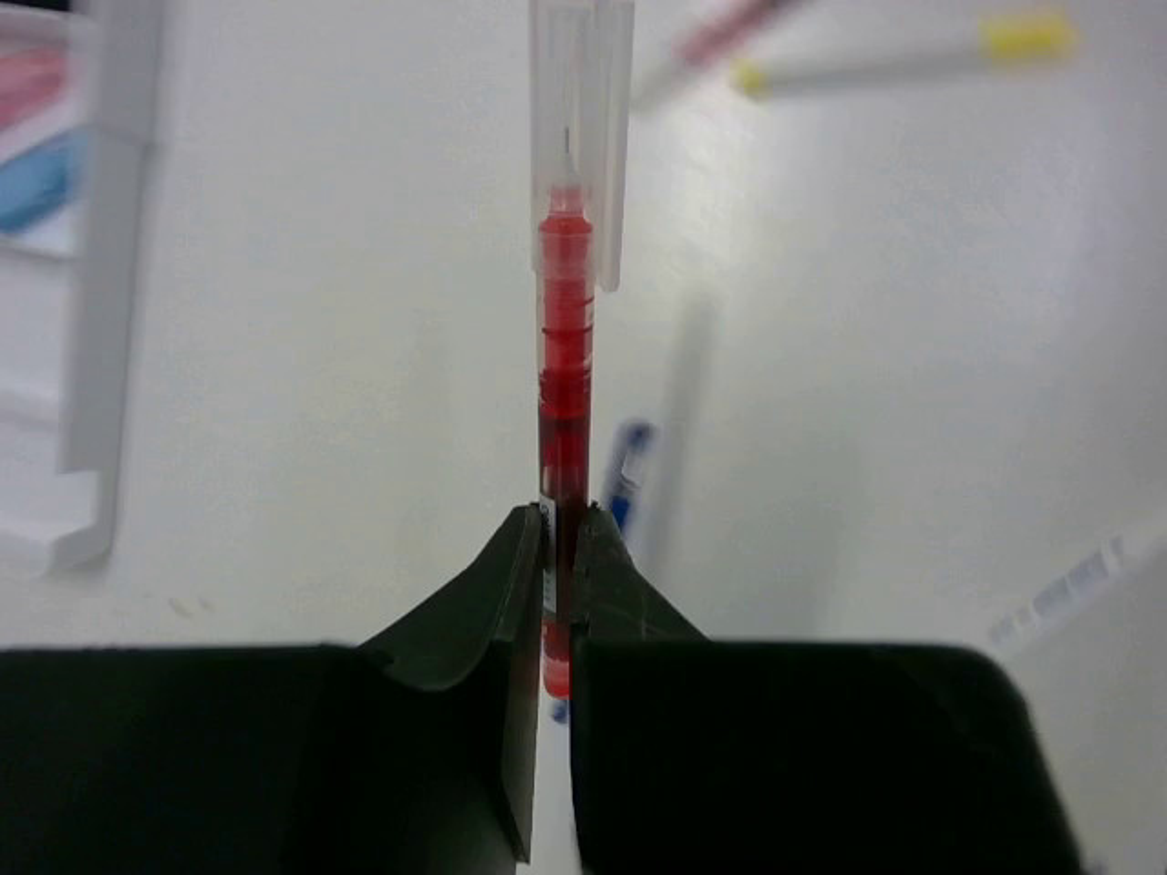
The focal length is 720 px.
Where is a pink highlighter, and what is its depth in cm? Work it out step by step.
Location: (33, 73)
Edge pixels: (33, 48), (33, 113)
Apparent span = 113 - 48 = 65 px
True span ≈ 3.0 cm
Distance from the camera = focal length × true span / apparent span = 720 × 3.0 / 65 = 33.2 cm
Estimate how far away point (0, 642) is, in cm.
40.1
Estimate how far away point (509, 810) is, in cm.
8.0
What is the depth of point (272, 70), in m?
0.330
